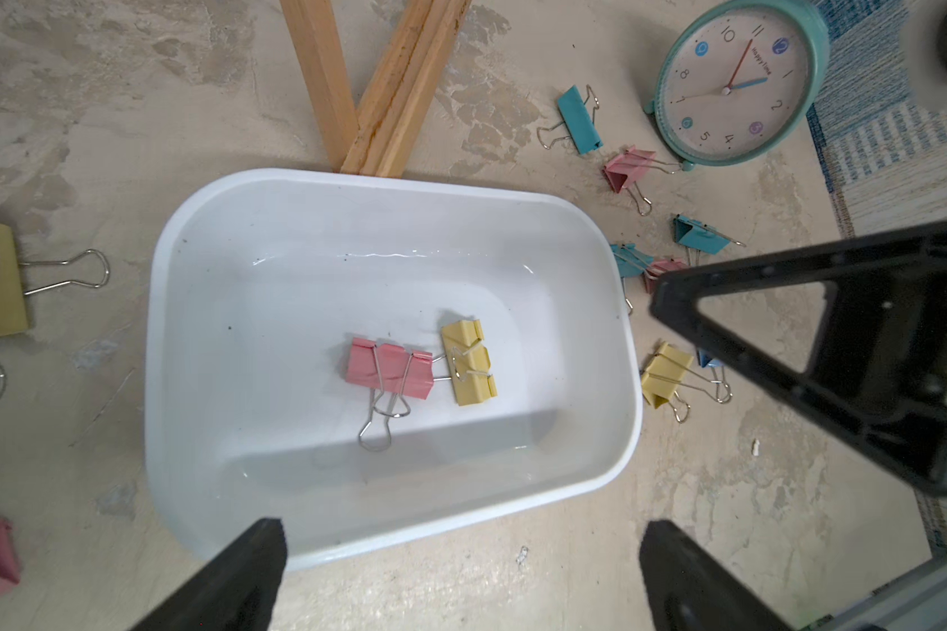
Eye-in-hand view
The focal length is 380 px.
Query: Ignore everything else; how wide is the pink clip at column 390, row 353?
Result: 27mm
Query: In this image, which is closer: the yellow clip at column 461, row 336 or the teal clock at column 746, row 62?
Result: The yellow clip
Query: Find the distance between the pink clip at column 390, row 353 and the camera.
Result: 228mm
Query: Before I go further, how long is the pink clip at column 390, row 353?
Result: 50mm
